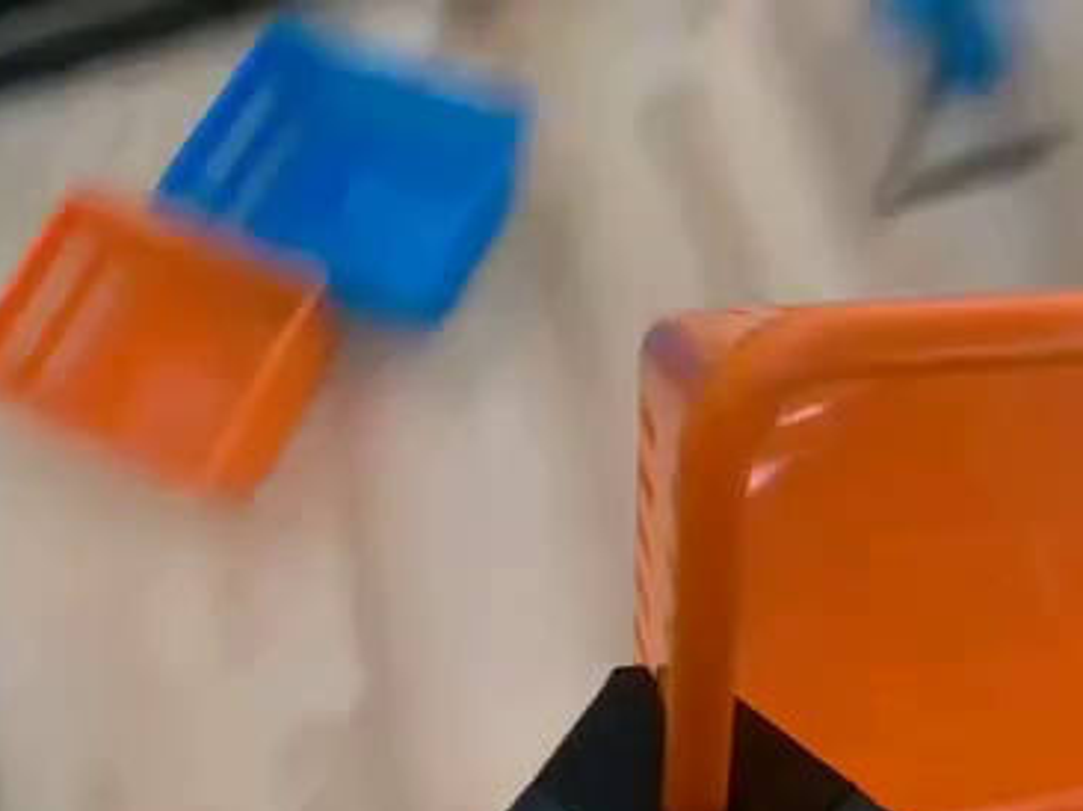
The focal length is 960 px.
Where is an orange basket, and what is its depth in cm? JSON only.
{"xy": [149, 338], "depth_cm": 50.5}
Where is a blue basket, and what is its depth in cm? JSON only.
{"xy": [344, 158], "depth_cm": 52.1}
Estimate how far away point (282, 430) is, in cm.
46.8
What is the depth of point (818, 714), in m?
0.165
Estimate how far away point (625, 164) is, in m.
0.499
